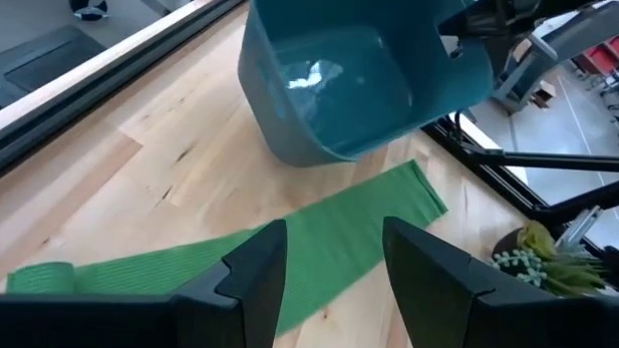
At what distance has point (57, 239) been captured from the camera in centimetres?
24.3

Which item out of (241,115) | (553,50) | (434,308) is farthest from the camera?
(553,50)

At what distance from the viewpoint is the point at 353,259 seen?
15.13 inches

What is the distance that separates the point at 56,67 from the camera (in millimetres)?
632

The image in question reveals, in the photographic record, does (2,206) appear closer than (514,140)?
Yes

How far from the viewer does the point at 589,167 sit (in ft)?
1.91

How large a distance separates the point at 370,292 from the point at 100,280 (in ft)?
0.89

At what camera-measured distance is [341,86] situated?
412mm

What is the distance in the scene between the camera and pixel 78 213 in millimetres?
259

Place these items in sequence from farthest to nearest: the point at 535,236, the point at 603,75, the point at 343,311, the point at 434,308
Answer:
the point at 603,75
the point at 535,236
the point at 343,311
the point at 434,308

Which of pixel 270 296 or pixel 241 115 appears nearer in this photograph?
pixel 270 296

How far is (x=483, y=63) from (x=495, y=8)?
5.9 centimetres

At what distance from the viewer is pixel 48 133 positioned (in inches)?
10.67

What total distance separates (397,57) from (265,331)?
1.474ft

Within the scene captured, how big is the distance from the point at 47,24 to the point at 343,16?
1377mm

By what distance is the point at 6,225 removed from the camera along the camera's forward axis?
0.23 m

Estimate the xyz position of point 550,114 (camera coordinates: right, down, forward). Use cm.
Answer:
(273.1, -67.1, 366.4)

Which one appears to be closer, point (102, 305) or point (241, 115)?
point (102, 305)

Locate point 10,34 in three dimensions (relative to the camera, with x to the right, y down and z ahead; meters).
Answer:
(-1.052, -0.491, 1.135)

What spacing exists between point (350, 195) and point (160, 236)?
24.4cm

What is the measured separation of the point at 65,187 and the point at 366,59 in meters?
0.37

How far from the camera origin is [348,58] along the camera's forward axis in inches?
16.81

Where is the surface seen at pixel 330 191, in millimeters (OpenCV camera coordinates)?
(27, 22, 422)
